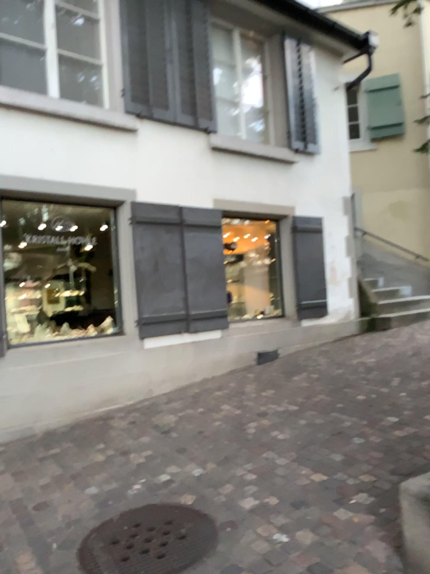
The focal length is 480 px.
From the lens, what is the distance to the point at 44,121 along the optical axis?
4.41 meters

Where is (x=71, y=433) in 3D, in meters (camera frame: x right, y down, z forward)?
(-1.23, 1.31, 4.11)

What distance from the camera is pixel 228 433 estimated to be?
383 cm

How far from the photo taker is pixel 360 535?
230 cm

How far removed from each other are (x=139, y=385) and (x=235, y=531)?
2.62m

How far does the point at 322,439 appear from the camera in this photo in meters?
3.51

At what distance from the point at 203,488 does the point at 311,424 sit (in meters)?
1.23

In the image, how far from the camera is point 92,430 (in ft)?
13.5

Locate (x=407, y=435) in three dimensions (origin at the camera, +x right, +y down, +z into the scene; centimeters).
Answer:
(138, 110, 341)

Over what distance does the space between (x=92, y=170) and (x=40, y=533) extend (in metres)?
3.26

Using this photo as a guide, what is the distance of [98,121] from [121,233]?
1.10m

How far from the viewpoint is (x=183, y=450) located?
355cm

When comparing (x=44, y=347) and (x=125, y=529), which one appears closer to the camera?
(x=125, y=529)

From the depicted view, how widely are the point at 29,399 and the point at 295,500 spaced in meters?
2.57

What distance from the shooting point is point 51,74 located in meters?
4.34

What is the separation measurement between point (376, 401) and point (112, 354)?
2515mm

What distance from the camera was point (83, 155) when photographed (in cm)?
464

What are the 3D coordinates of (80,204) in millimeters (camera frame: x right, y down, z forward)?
(-1344, -772, 4801)

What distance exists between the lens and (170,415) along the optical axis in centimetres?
435
